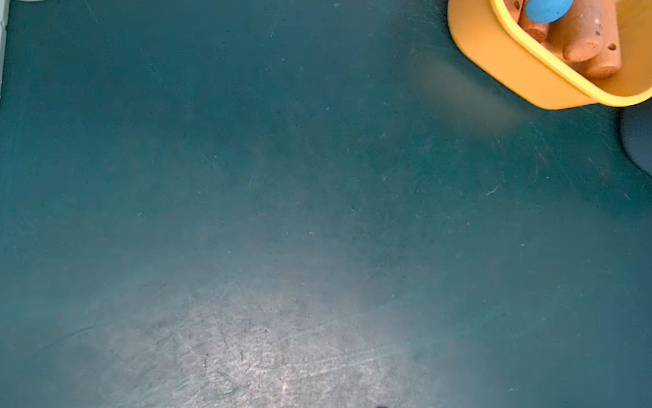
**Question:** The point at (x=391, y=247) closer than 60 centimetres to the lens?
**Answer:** yes

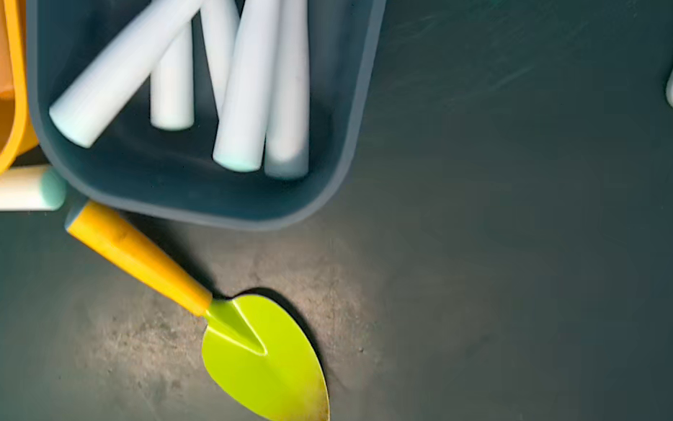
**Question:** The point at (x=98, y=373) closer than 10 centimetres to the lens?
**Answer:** no

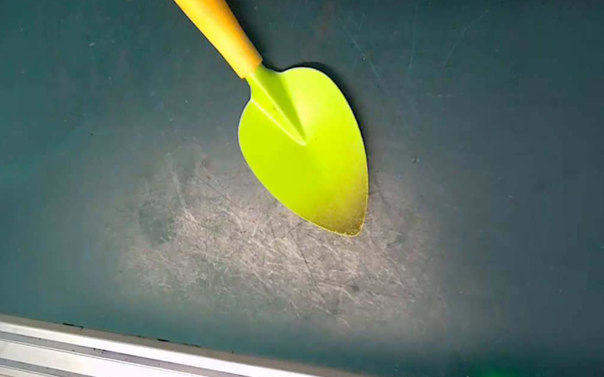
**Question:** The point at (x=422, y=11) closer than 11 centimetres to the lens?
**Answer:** no

